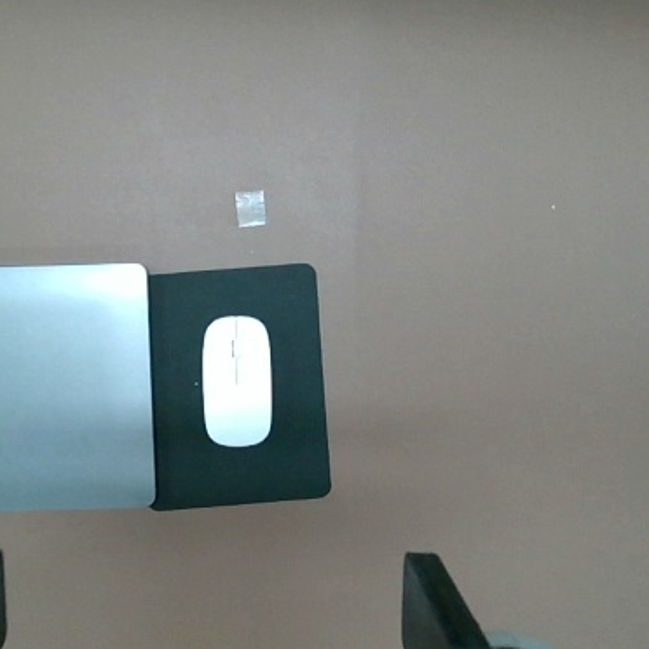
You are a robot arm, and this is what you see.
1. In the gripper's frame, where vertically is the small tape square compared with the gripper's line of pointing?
up: 12.1 centimeters
